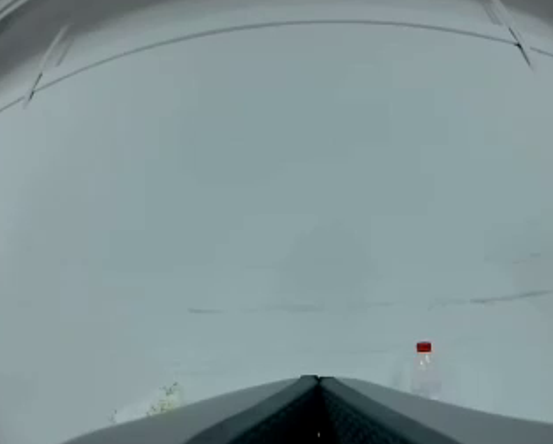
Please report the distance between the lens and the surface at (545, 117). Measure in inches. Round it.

It's about 27 in away.

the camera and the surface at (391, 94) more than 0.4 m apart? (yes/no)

yes

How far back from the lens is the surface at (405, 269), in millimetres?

Around 597 mm.

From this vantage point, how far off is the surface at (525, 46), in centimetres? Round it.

80 cm, roughly.

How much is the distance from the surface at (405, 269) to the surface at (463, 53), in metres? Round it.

Around 0.90 m.

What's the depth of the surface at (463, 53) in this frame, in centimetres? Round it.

That's 81 cm.

